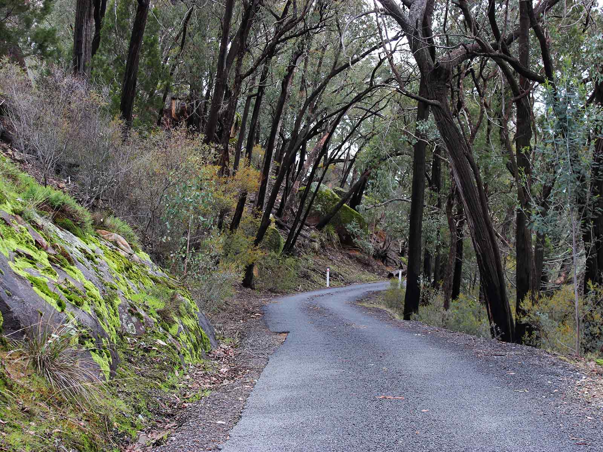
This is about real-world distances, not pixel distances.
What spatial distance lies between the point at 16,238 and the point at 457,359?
5.92 metres

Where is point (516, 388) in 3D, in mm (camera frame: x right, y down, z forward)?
(2428, 1838, 5586)

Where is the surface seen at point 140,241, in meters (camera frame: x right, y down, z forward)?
(-3.48, 0.34, 10.69)

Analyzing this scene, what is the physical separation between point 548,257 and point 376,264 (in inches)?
1200

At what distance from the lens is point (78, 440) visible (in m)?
3.49

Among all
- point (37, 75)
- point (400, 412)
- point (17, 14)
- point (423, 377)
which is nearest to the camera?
point (400, 412)

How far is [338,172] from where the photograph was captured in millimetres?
58312

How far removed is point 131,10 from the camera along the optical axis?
2209 cm

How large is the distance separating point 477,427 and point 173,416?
2824 millimetres

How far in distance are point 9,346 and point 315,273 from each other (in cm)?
2717

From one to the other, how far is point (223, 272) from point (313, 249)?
20387 mm

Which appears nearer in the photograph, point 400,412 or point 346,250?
point 400,412

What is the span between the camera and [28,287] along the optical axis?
4.14 m

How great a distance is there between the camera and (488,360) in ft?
23.7

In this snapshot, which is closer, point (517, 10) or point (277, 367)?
point (277, 367)

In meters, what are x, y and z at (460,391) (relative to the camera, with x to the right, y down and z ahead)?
(1.74, 1.82, 5.42)

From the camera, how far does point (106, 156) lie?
11.1m

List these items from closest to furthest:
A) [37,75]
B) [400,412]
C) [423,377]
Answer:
[400,412] → [423,377] → [37,75]

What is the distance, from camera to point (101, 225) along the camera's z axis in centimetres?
838

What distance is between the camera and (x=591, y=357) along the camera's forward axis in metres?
8.21

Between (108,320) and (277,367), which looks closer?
(108,320)

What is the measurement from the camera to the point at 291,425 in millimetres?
4410

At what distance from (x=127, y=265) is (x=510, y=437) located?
17.7 feet
